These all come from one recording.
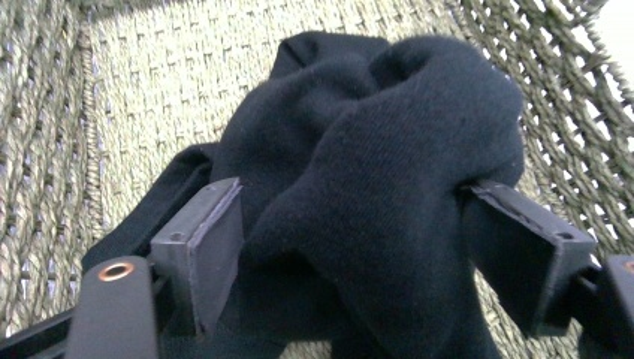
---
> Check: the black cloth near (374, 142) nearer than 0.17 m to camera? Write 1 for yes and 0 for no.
1
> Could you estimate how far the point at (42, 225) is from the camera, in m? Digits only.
0.141
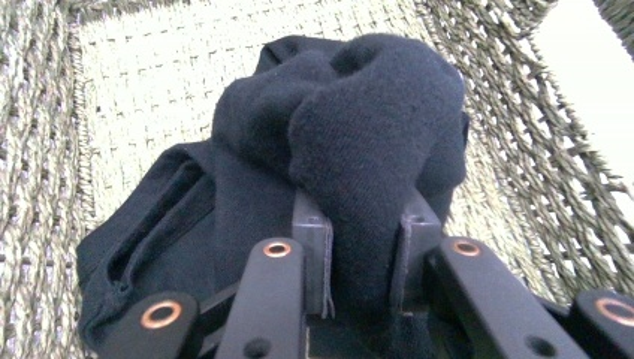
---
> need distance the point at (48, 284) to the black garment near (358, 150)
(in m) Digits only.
0.158
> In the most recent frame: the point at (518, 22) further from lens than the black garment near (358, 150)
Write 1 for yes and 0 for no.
1
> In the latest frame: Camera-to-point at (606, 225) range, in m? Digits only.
0.145
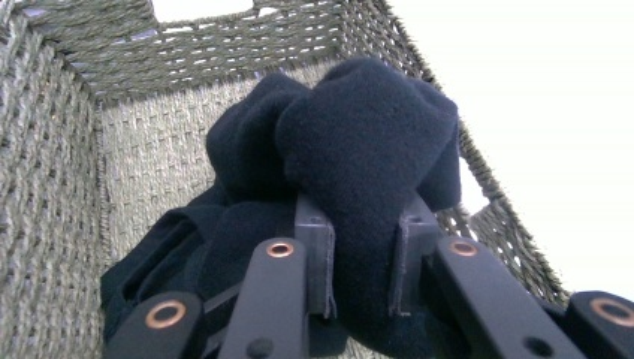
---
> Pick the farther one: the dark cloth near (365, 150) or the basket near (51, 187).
basket
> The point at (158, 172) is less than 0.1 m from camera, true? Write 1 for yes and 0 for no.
0
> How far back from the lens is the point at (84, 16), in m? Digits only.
0.242
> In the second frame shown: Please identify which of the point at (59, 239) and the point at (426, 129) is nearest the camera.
point at (426, 129)
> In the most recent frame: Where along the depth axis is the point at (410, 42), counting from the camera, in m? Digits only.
0.215
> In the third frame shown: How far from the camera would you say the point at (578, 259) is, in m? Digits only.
0.279
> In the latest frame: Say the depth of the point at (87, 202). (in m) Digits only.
0.246
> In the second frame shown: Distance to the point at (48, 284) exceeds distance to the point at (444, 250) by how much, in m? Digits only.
0.074
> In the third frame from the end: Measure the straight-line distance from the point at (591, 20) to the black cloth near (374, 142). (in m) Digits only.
0.133
